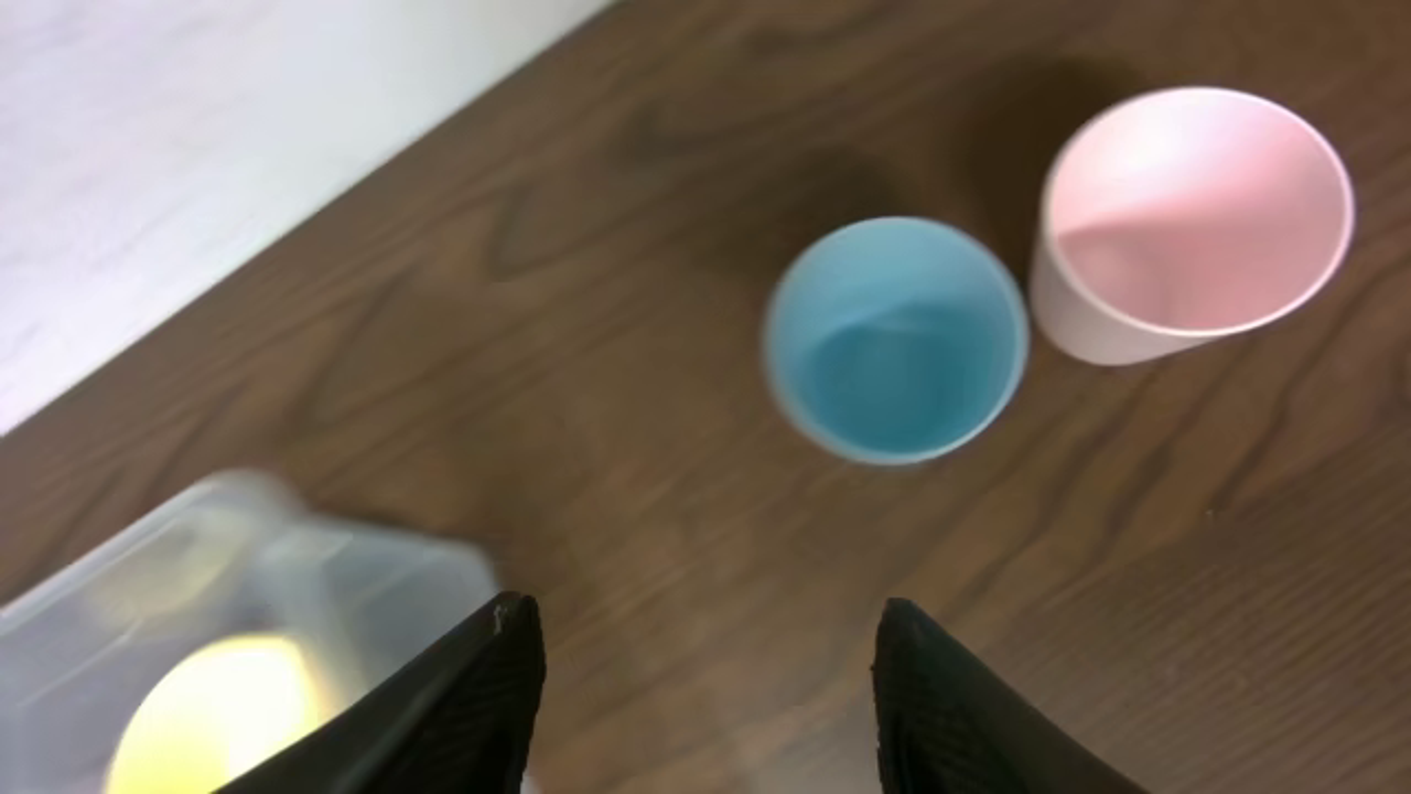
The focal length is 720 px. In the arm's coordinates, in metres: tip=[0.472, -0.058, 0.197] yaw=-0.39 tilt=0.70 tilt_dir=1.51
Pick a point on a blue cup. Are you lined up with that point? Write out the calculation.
Blue cup: pixel (894, 327)
Going straight down, the gripper lands at: (834, 591)
Error right in the image ≈ 0.029 m
Error up in the image ≈ 0.107 m
Image right, in the arm's axes = (cos(yaw), sin(yaw)) = (cos(-0.39), sin(-0.39)) = (0.925, -0.380)
Image up, in the arm's axes = (-sin(yaw), cos(yaw)) = (0.380, 0.925)
Move = error right × image right + error up × image up = 0.029 × (0.925, -0.380) + 0.107 × (0.380, 0.925) = (0.067, 0.088) m
New position = tip + move = (0.472, -0.058) + (0.067, 0.088) = (0.539, 0.030) m
Distance to move = √(0.067² + 0.088²) = 0.111 m
Lined up (within 0.02 m)? 0.111 ≥ 0.02, so no
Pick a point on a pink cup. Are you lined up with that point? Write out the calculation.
Pink cup: pixel (1198, 195)
Going straight down, the gripper lands at: (834, 591)
Error right in the image ≈ 0.132 m
Error up in the image ≈ 0.134 m
Image right, in the arm's axes = (cos(yaw), sin(yaw)) = (cos(-0.39), sin(-0.39)) = (0.925, -0.380)
Image up, in the arm's axes = (-sin(yaw), cos(yaw)) = (0.380, 0.925)
Move = error right × image right + error up × image up = 0.132 × (0.925, -0.380) + 0.134 × (0.380, 0.925) = (0.173, 0.074) m
New position = tip + move = (0.472, -0.058) + (0.173, 0.074) = (0.645, 0.016) m
Distance to move = √(0.173² + 0.074²) = 0.188 m
Lined up (within 0.02 m)? 0.188 ≥ 0.02, so no
